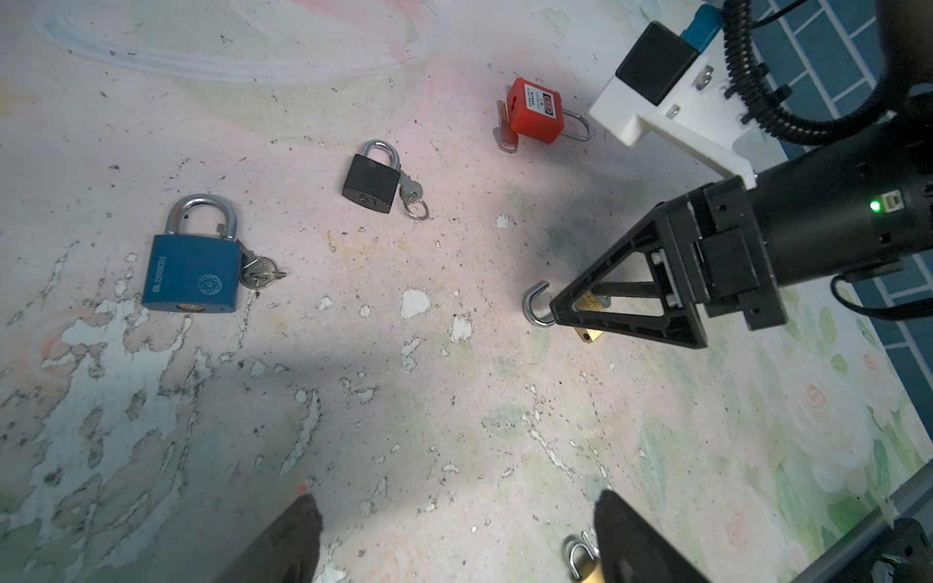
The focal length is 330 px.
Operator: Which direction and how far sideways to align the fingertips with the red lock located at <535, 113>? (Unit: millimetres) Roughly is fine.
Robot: 74 mm to the right
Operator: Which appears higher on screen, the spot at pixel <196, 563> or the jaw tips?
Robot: the jaw tips
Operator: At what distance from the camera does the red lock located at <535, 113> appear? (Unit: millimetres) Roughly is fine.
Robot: 282 mm
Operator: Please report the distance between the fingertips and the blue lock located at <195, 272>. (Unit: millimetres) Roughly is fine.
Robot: 163 mm
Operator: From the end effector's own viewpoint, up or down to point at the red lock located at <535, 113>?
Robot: up
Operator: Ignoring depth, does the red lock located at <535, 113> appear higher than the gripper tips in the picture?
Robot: yes
